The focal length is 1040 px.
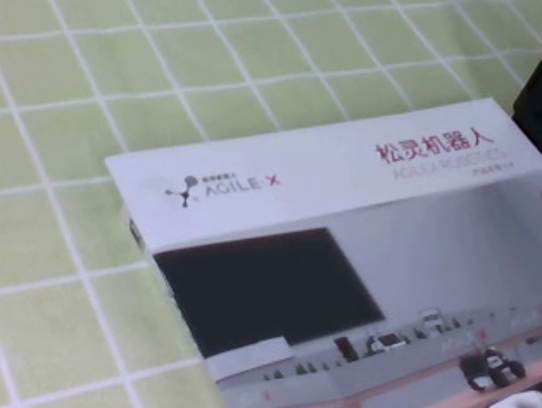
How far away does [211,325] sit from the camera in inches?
15.89

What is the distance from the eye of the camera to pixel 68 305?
0.40 meters

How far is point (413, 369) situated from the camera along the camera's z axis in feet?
1.35

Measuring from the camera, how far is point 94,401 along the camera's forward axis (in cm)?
37.8

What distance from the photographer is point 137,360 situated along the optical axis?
0.39 meters

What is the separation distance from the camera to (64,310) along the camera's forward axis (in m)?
0.40

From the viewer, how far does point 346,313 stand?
1.387ft

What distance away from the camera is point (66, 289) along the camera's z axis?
0.41 metres
